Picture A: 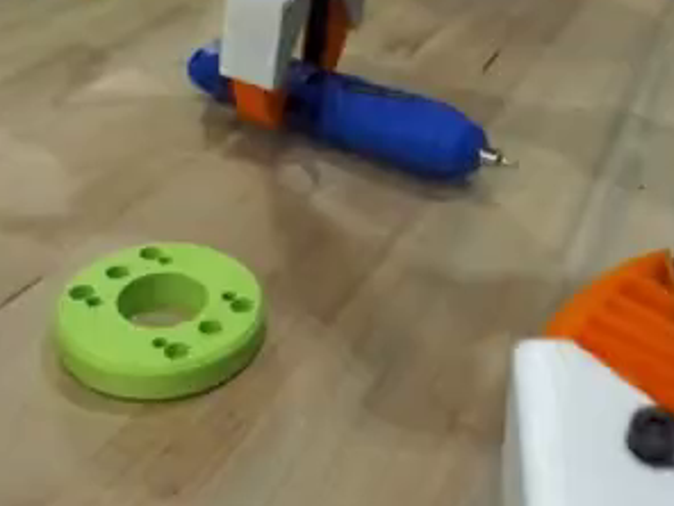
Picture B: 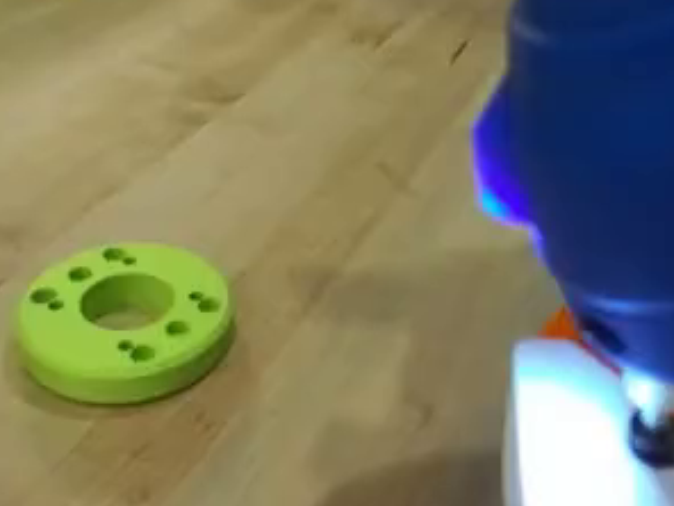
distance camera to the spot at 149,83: 580 mm
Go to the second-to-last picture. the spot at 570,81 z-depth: 643 mm
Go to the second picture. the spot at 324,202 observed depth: 482 mm
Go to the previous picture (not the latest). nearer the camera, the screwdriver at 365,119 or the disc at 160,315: the disc
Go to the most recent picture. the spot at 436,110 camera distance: 576 mm
